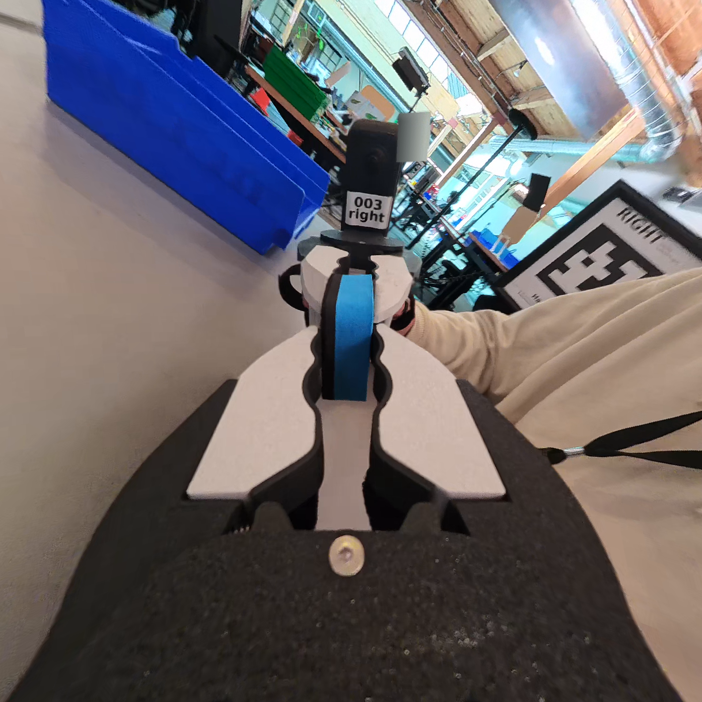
In this picture, how far from the camera is the blue bin at (171, 125)?
Answer:
12.2 in
Would you say the grey table at (95, 342) lies more than 3.4 in from where the camera is? Return a boolean.
Answer:
True
Give the range difference of the cream sleeve at (532, 342) relative to the point at (299, 376).
Answer:
13.6 in
Which one's further back, the point at (348, 358) or the point at (667, 36)?
Answer:
The point at (667, 36)
How far back from the lens is the point at (535, 691)?
Answer:
1.4 in
How far is the point at (687, 200) from where the picture was taken?
Answer:
137.0 in
Please give distance of the cream sleeve at (532, 342) from the blue bin at (171, 125).
Answer:
20.8 in
